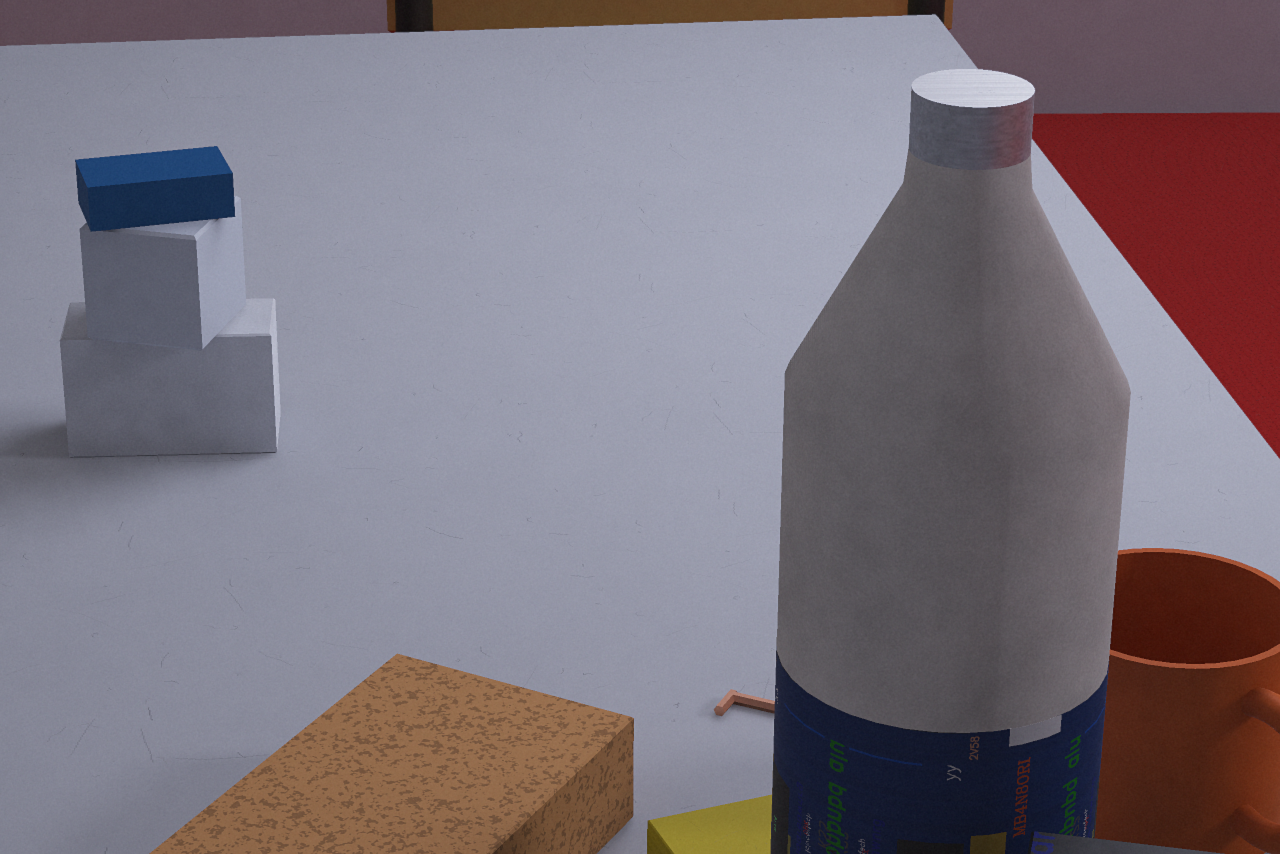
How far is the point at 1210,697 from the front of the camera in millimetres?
949

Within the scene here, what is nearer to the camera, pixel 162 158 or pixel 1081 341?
pixel 1081 341

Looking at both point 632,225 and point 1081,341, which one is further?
point 632,225

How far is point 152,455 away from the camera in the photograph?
1264mm

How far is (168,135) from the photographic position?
1639mm

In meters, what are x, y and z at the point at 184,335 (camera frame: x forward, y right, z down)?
(1.225, -0.187, -0.038)

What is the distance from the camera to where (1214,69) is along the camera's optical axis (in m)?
3.921

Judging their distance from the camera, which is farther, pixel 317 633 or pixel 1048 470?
pixel 317 633

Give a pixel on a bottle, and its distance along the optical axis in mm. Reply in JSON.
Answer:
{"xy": [948, 514], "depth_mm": 729}

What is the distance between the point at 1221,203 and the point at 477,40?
6.564 feet

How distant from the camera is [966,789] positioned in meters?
0.762

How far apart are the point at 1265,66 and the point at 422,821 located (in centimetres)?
317.8

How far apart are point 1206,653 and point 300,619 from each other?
34.0cm

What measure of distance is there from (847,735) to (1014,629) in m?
0.054

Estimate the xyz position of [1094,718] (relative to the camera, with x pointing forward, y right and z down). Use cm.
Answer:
(77.8, 11.8, 7.6)

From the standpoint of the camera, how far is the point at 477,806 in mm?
938

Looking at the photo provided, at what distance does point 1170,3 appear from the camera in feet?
12.735

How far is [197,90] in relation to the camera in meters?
1.711
